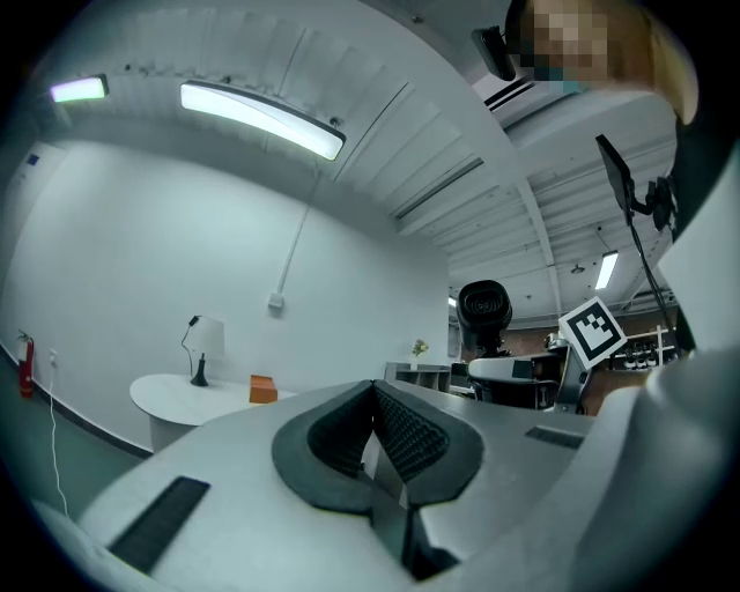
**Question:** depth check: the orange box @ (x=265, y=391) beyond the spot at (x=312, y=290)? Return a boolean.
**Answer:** false

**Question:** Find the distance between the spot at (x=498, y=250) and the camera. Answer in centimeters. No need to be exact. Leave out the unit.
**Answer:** 212

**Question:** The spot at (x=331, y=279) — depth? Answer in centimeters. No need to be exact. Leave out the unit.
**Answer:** 137

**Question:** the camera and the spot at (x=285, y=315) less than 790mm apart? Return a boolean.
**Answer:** false

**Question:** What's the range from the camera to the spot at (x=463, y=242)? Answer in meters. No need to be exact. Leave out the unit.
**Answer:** 2.15

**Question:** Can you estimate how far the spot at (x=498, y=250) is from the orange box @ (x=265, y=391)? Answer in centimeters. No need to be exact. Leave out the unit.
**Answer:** 295

